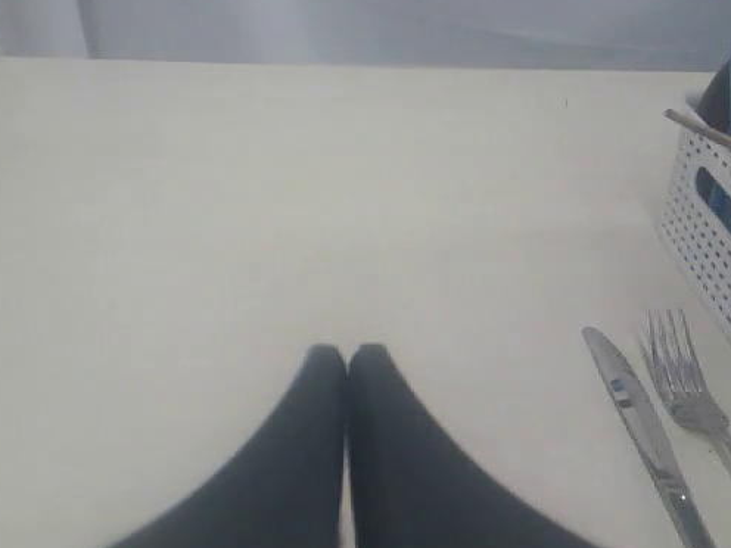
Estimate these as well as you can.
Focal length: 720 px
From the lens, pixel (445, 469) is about 8 cm away.
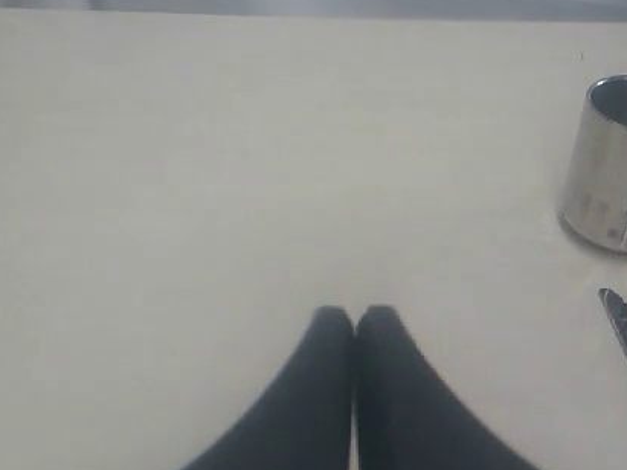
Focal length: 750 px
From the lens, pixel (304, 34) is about 65 cm away.
